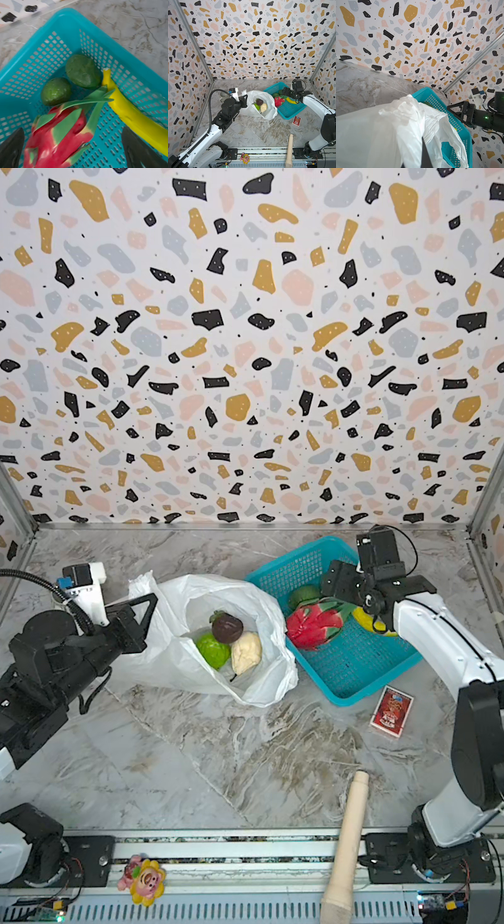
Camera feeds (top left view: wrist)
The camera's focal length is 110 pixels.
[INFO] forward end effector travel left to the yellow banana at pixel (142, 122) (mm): 53
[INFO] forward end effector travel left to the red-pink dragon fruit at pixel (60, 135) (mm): 38
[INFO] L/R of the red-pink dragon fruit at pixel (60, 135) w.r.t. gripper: left
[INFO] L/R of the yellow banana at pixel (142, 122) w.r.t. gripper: right
